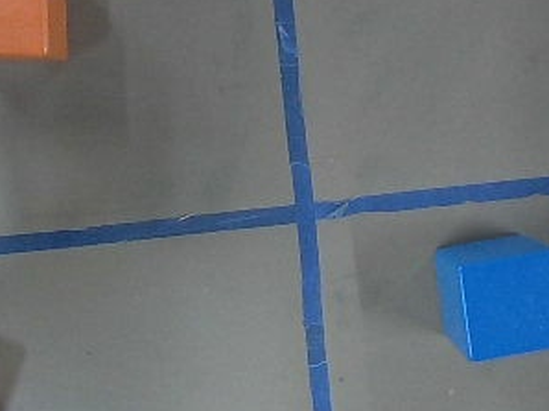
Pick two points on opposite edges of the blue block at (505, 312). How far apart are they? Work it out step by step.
Physical size ≈ 5.8 cm
Opposite edges: (493, 240), (512, 355)
Size in pixels = sqrt((512 - 493)^2 + (355 - 240)^2) = 117 px
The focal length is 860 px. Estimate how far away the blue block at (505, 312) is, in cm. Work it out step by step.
Distance = focal length * physical size / size in pixels = 860 * 5.8 / 117 = 42.6 cm
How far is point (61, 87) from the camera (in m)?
0.441
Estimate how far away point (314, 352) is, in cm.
46.8
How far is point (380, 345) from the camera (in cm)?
46.7
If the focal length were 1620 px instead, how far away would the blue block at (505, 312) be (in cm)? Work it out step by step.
Distance = focal length * physical size / size in pixels = 1620 * 5.8 / 117 = 80.3 cm
